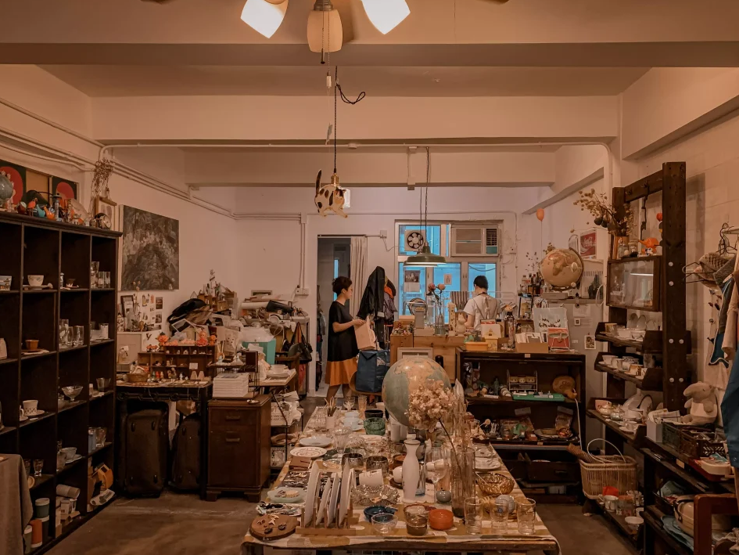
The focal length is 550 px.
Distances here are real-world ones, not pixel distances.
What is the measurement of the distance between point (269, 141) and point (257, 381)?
7.14 ft

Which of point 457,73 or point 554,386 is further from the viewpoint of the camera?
point 554,386

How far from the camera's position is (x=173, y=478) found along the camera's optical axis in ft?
16.1

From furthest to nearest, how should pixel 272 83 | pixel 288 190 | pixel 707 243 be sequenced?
pixel 288 190, pixel 272 83, pixel 707 243

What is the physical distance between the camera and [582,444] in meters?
5.17

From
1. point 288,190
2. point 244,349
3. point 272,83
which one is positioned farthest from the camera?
point 288,190

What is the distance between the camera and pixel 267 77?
4.36 m

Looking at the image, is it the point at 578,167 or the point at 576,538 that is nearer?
the point at 576,538

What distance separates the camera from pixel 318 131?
482 cm

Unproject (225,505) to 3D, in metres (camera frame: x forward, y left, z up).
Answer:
(4.70, 1.23, -1.94)

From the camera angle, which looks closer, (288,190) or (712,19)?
(712,19)

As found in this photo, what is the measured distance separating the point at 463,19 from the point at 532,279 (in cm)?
507

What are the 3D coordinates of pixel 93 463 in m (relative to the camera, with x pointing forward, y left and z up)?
(4.68, 2.34, -1.57)

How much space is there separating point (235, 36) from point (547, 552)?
2.88 meters

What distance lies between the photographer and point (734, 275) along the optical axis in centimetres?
272

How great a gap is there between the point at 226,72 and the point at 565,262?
10.5 ft

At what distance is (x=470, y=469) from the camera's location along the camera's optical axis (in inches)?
97.8

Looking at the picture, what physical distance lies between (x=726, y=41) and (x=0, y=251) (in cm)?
445

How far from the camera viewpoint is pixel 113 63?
3163 millimetres

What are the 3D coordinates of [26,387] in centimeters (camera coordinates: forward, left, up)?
(396, 247, -79)

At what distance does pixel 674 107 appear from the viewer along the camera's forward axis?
3.83 metres

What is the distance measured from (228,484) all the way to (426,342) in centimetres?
218

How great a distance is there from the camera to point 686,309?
4028 mm
